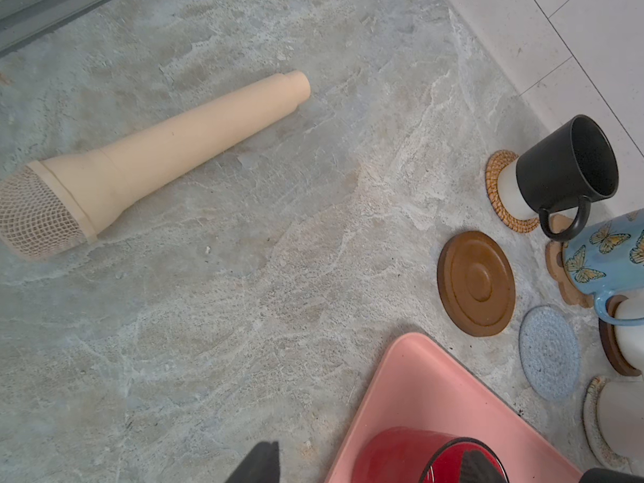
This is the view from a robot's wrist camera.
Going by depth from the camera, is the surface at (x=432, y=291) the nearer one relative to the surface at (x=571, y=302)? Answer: yes
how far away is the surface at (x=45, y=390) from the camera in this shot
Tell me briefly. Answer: Looking through the camera, the surface at (x=45, y=390) is about 23.2 cm away.
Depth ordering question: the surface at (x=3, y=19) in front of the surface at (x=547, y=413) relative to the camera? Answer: yes
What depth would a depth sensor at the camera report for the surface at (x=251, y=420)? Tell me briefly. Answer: The range from the camera to the surface at (x=251, y=420) is 26.7 cm.
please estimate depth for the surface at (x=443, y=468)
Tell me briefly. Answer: The surface at (x=443, y=468) lies at roughly 27.4 cm from the camera.
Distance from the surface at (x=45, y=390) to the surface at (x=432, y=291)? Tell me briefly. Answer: The straight-line distance between the surface at (x=432, y=291) and the surface at (x=45, y=390) is 30.4 cm.
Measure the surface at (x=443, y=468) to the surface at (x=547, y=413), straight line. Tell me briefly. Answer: The distance from the surface at (x=443, y=468) to the surface at (x=547, y=413) is 19.8 cm.
